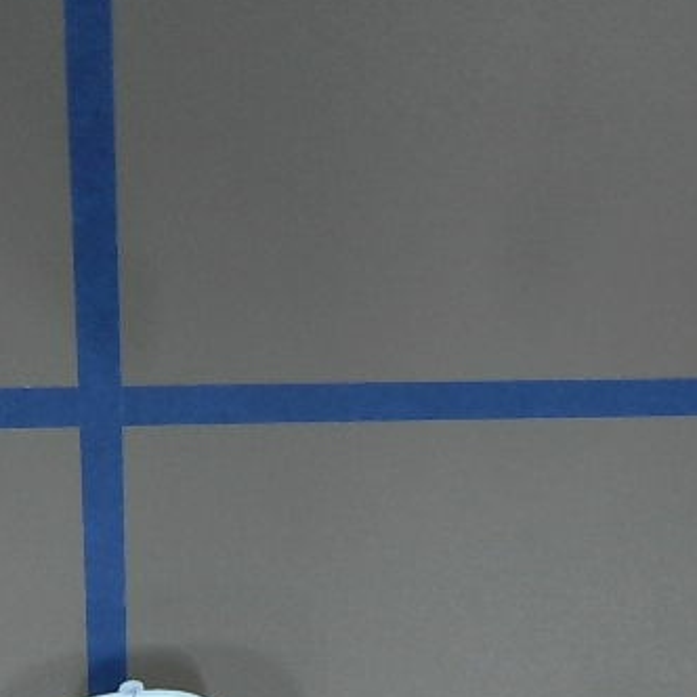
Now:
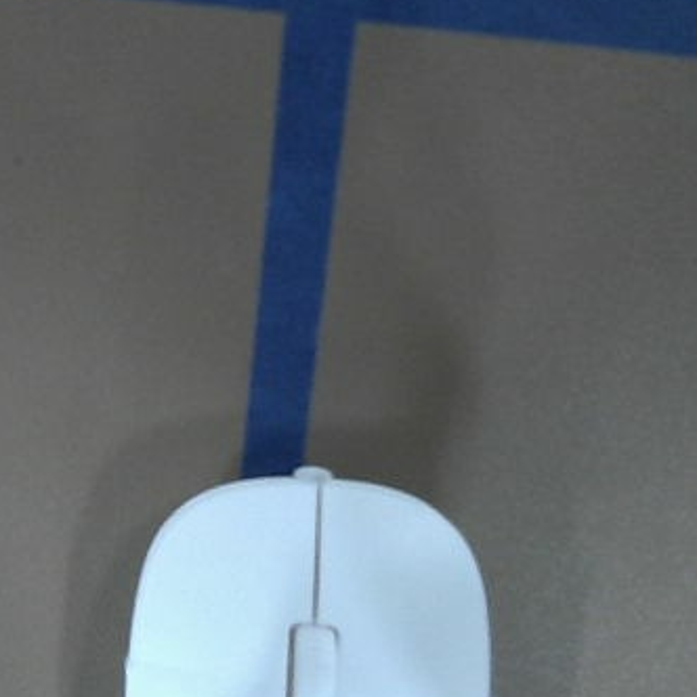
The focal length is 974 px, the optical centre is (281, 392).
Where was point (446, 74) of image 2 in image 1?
[180, 448]
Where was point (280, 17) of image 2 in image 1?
[76, 429]
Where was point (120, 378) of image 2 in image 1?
[3, 642]
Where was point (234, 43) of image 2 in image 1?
[50, 446]
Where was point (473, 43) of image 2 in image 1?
[193, 430]
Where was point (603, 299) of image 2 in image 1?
[296, 559]
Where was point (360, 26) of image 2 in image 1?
[124, 428]
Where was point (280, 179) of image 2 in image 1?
[89, 516]
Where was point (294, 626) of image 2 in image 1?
out of view
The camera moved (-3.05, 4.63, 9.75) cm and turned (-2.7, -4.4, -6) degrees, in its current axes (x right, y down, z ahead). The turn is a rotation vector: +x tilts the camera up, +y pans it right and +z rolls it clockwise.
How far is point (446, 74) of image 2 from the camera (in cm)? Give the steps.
Match in image 1: (180, 448)
Lens distortion: small
Corrected for the turn = (180, 448) rotated by (2.7, 4.4, 6) degrees = (252, 395)
Parallax in y = 395 − 74 = 321 px
Pixels from centre = 395 − 392 = 3 px
Depth = (focal length × move down − pixels from centre × move ahead) / parallax = (974 × 4.63 − 3 × 9.75) / 321 = (4509.62 − 29.25) / 321 = 4480.37 / 321 = 14.0 cm
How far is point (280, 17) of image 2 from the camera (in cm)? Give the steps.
Match in image 1: (76, 429)
Lens distortion: small
Corrected for the turn = (76, 429) rotated by (2.7, 4.4, 6) degrees = (153, 366)
Parallax in y = 366 − 17 = 349 px
Pixels from centre = 366 − 392 = -26 px
Depth = (focal length × move down − pixels from centre × move ahead) / parallax = (974 × 4.63 − (-26) × 9.75) / 349 = (4509.62 − (-253.5)) / 349 = 4763.12 / 349 = 13.6 cm
